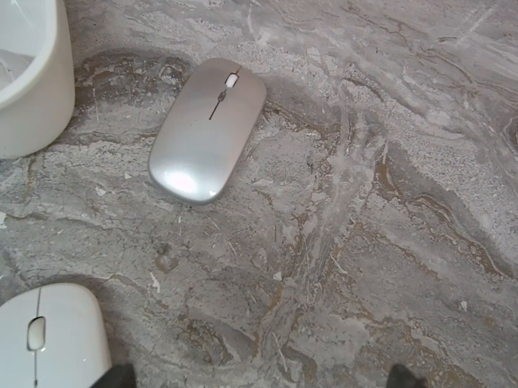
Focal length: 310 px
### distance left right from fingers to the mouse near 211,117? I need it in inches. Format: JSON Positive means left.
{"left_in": 1.4}

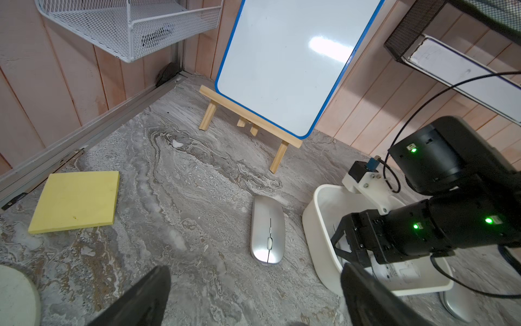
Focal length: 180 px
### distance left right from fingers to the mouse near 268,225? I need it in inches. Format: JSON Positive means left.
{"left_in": -0.8}

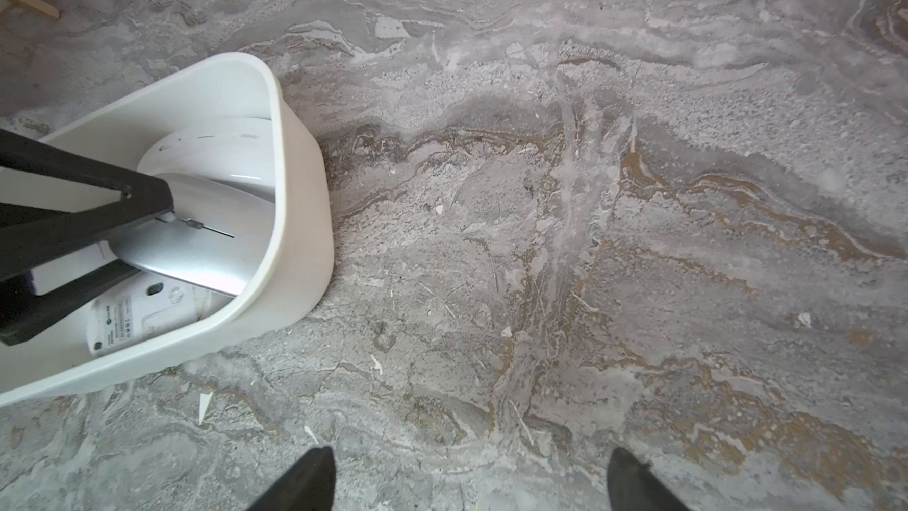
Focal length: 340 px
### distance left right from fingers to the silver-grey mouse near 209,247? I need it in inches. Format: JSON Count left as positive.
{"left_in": 5.9}

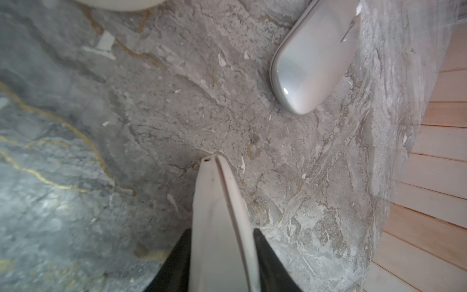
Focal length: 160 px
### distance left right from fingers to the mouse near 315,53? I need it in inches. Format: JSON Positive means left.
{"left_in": -2.4}

